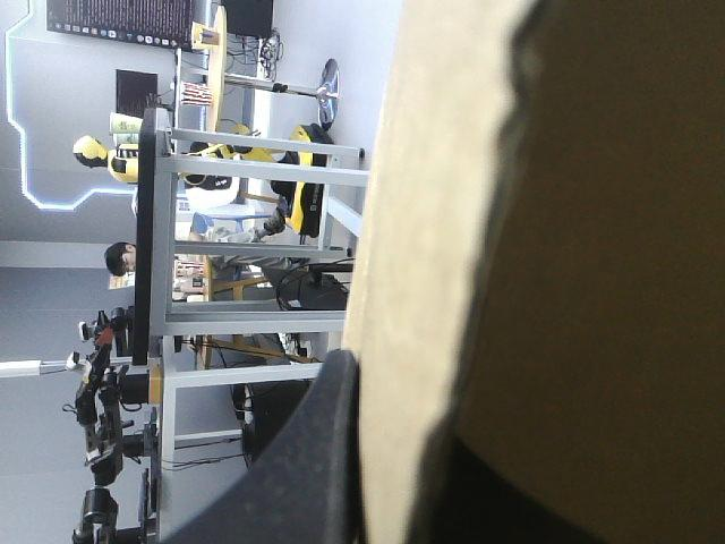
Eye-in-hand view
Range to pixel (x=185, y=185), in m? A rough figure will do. about 4.25 m
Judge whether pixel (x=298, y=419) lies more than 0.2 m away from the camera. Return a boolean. false
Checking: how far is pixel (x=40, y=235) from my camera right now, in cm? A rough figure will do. about 548 cm
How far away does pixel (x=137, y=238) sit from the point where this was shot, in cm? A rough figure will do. about 179 cm
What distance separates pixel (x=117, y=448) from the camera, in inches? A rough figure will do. about 79 in
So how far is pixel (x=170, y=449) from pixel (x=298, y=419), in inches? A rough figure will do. about 83 in
